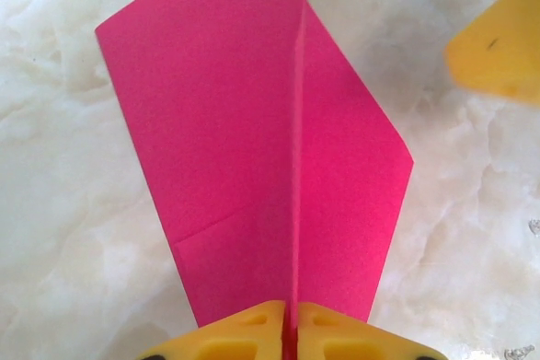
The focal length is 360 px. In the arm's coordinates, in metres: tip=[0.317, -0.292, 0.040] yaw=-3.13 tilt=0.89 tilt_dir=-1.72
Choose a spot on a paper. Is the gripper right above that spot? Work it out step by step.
Paper: pixel (277, 166)
Where the gripper would land: (274, 325)
Offset right in the picture ≈ -0.001 m
Offset up in the picture ≈ 0.056 m
Picture right, in the arm's axes = (cos(yaw), sin(yaw)) = (cos(-3.13), sin(-3.13)) = (-1.000, -0.012)
Picture up, in the arm's axes = (-sin(yaw), cos(yaw)) = (0.012, -1.000)
Move = offset right × picture right + offset up × picture up = -0.001 × (-1.000, -0.012) + 0.056 × (0.012, -1.000) = (0.002, -0.056) m
New position = tip + move = (0.317, -0.292) + (0.002, -0.056) = (0.319, -0.348) m
Distance to move = √(0.002² + (-0.056)²) = 0.056 m
Lined up (within 0.02 m)? 0.056 ≥ 0.02, so no
